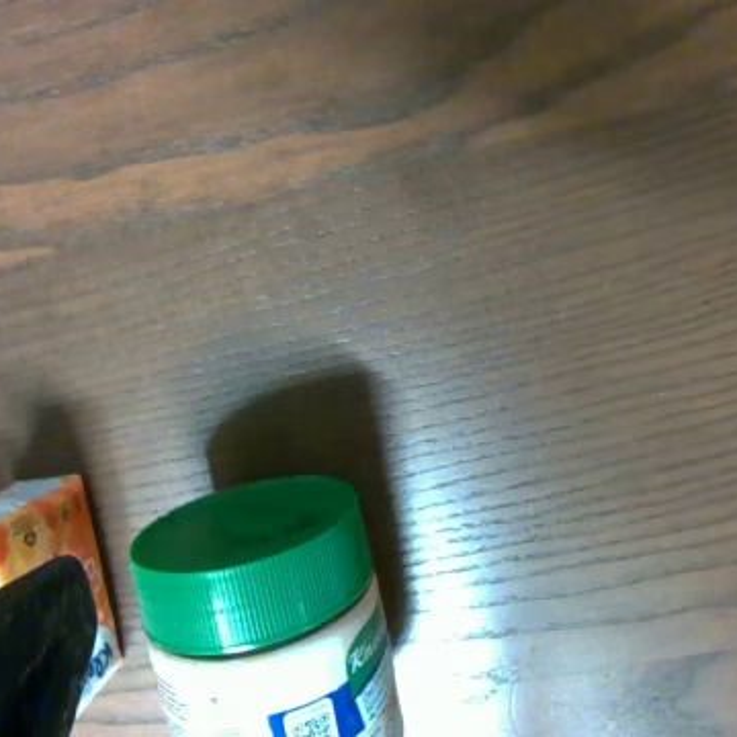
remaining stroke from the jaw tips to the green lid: 55 millimeters
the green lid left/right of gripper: Left
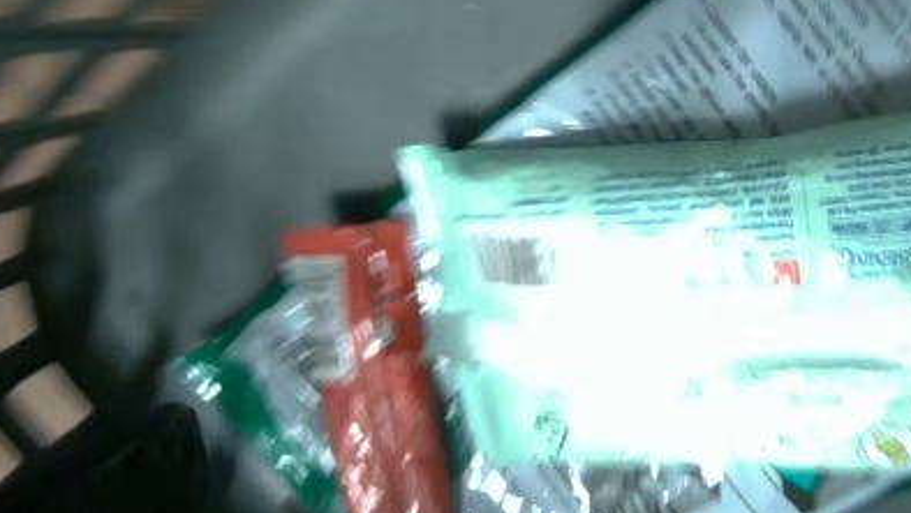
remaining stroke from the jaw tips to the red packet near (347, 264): 97 millimeters
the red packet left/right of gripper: Left
